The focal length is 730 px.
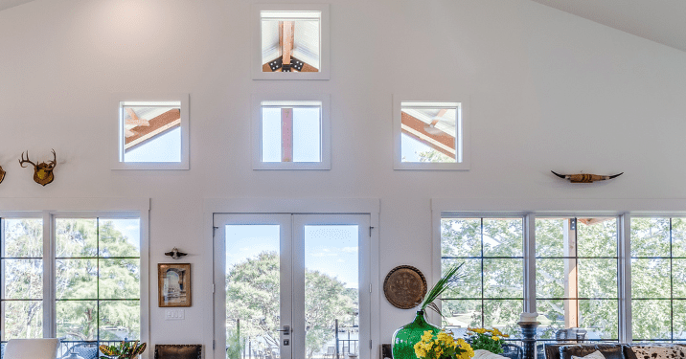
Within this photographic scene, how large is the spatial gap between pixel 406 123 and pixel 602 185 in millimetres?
2029

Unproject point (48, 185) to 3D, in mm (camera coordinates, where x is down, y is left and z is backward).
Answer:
(55, 2874, -6921)

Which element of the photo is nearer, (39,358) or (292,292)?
(39,358)

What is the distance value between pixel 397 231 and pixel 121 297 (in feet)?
9.21

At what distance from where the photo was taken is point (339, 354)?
23.3ft

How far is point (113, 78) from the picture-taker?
7.10 meters

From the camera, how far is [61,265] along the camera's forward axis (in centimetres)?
703

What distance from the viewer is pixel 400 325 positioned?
23.6 ft

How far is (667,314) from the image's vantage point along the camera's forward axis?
7439 mm

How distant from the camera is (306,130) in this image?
726 cm

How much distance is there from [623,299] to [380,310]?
2.44m

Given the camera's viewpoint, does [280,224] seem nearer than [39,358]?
No

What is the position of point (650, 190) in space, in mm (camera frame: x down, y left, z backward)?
(109, -3045, -7436)

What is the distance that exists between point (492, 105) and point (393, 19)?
1.31 m

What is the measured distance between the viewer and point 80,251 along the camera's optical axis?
7.06 meters

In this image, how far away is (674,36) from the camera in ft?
24.1

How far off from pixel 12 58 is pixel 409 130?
400 centimetres

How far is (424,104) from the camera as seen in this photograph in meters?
7.34

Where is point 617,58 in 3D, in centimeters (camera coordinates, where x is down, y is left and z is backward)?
(-121, -274, -751)

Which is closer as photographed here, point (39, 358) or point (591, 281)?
point (39, 358)

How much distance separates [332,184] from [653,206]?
3199 millimetres
